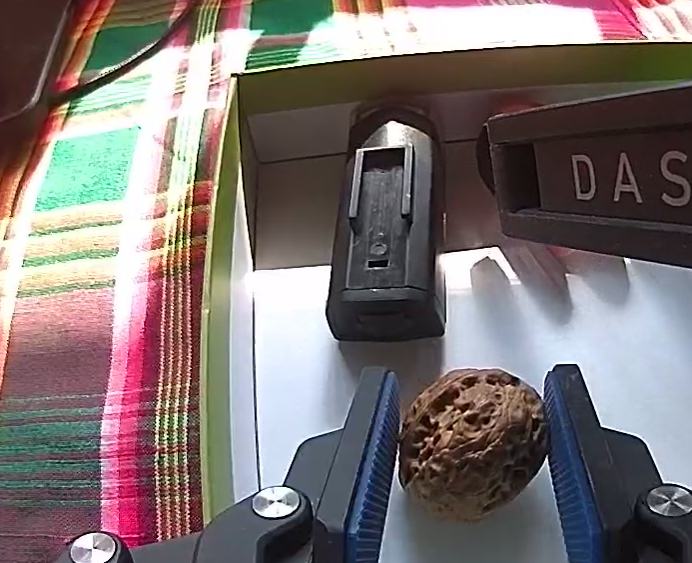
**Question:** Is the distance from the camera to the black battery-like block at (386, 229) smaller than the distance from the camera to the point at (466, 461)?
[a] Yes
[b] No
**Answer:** b

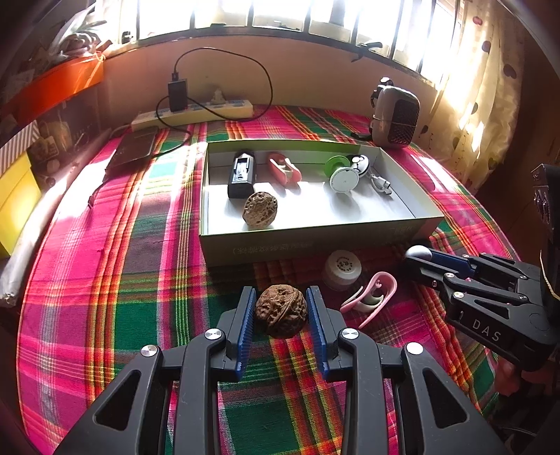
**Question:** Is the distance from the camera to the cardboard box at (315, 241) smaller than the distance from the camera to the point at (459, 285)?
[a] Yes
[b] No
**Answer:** b

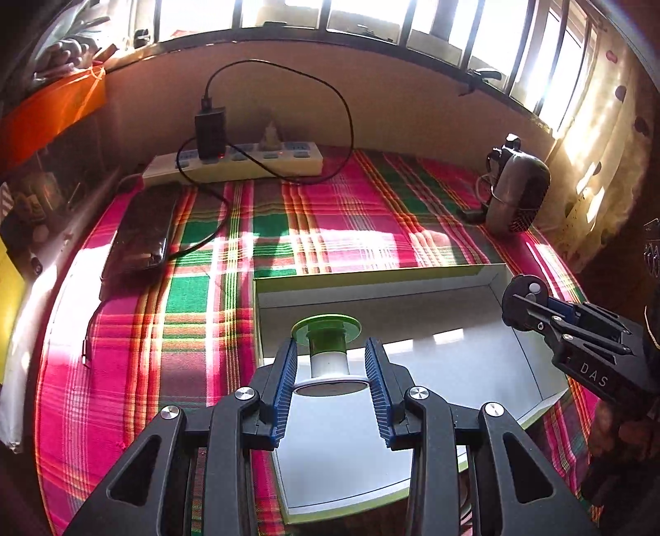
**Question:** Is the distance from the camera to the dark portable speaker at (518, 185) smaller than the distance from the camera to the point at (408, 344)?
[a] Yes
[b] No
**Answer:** b

